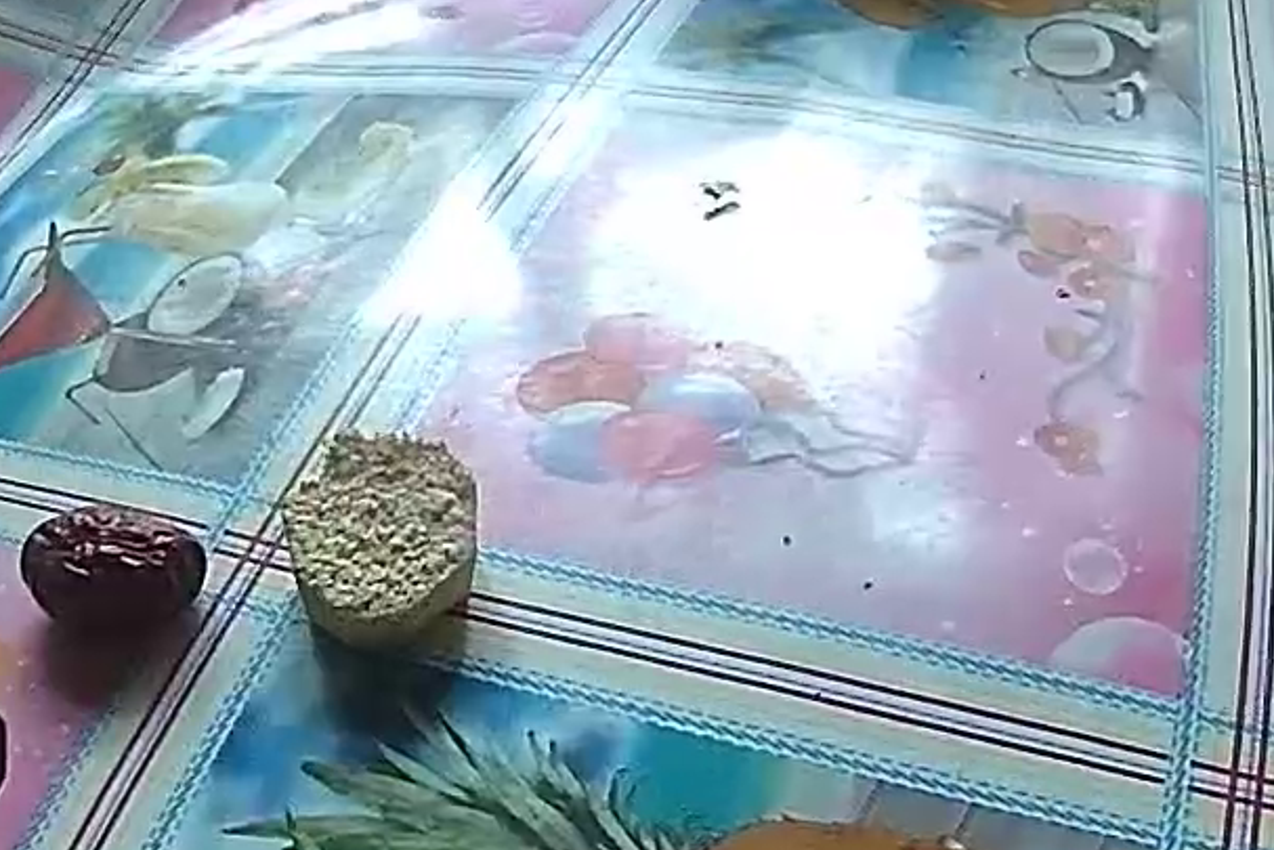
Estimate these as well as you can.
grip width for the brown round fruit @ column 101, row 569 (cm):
1.9
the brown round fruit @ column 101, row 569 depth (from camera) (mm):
185
